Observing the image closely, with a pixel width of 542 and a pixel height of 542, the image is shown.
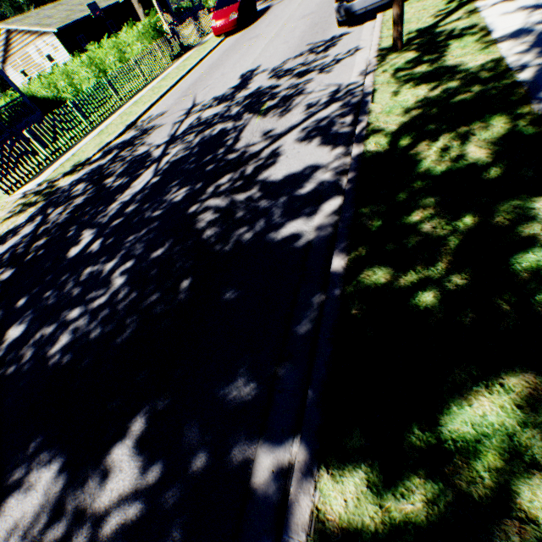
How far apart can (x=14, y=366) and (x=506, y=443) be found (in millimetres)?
5510

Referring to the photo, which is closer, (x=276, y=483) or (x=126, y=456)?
(x=276, y=483)

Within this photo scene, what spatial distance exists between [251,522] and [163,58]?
21596mm

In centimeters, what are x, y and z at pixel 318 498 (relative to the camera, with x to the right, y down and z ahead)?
(30, 147, 175)

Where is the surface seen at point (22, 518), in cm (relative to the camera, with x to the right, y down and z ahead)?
(-224, 224, 245)

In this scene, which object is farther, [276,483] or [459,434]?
[276,483]

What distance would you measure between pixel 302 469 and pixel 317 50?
10368 millimetres

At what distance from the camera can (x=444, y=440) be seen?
1.71 m

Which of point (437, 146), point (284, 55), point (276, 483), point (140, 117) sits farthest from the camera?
point (140, 117)

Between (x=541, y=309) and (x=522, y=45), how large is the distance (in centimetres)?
488

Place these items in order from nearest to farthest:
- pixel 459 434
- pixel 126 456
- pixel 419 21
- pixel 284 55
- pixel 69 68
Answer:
pixel 459 434
pixel 126 456
pixel 419 21
pixel 284 55
pixel 69 68

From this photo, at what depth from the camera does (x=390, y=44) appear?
6.17 metres

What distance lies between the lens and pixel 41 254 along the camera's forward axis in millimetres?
5891

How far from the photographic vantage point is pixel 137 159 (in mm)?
7660

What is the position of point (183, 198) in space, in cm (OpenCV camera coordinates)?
(-169, -140, 523)

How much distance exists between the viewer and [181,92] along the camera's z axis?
11203 millimetres

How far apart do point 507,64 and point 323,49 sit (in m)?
5.72

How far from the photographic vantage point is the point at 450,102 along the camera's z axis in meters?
3.96

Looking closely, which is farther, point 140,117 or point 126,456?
point 140,117

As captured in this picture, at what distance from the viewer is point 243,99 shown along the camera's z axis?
305 inches

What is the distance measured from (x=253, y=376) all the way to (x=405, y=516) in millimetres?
1417

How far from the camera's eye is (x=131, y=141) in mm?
9055

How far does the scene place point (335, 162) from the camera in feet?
13.9
